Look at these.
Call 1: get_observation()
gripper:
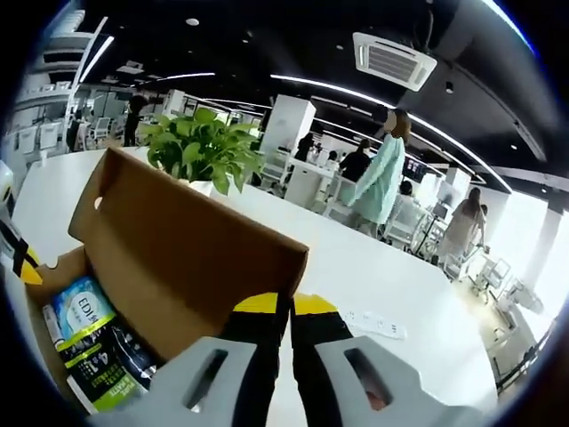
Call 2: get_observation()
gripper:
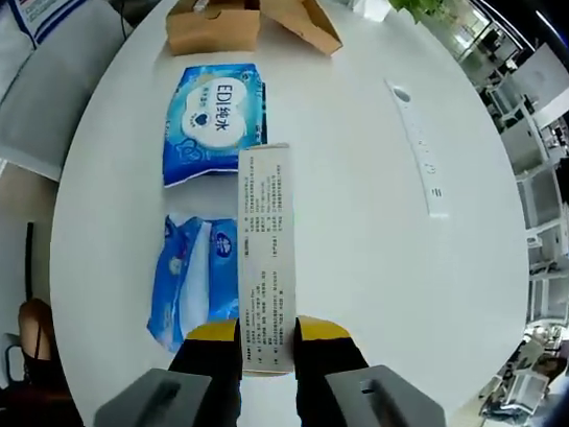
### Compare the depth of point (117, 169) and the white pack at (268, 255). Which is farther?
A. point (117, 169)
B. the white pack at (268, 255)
A. point (117, 169)

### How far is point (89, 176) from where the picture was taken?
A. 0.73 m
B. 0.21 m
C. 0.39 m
B. 0.21 m

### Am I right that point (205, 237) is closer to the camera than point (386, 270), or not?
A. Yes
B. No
A. Yes

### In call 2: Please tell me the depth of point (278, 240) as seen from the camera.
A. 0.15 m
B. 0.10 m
B. 0.10 m

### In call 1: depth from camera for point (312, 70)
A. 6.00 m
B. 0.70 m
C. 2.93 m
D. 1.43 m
C. 2.93 m

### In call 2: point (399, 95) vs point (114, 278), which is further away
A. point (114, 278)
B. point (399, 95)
B. point (399, 95)

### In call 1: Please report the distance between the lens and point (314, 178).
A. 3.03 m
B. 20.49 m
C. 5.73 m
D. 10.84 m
A. 3.03 m

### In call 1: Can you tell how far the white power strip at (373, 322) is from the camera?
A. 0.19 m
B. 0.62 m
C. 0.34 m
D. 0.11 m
C. 0.34 m

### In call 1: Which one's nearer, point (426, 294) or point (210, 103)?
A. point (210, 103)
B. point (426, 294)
B. point (426, 294)

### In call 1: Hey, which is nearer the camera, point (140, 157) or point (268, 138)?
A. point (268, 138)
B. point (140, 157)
B. point (140, 157)

